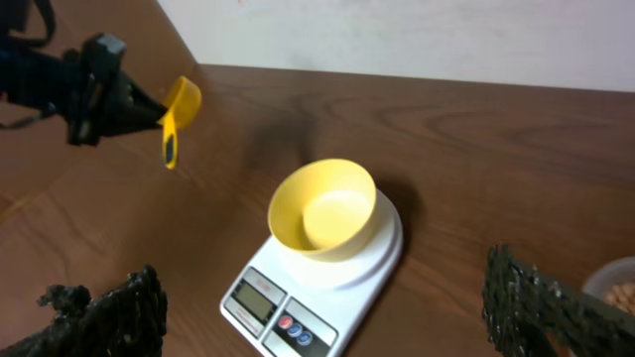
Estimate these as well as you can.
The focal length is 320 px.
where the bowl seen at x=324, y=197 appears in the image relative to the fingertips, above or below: Above.
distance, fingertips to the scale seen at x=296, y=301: 27 cm.
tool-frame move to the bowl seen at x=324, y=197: Right 1 cm / down 11 cm / forward 27 cm.
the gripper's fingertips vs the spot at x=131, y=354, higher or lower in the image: Higher.
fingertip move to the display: Left 7 cm / down 21 cm / forward 20 cm.
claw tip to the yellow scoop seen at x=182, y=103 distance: 33 cm.
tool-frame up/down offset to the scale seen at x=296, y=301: Down 19 cm.
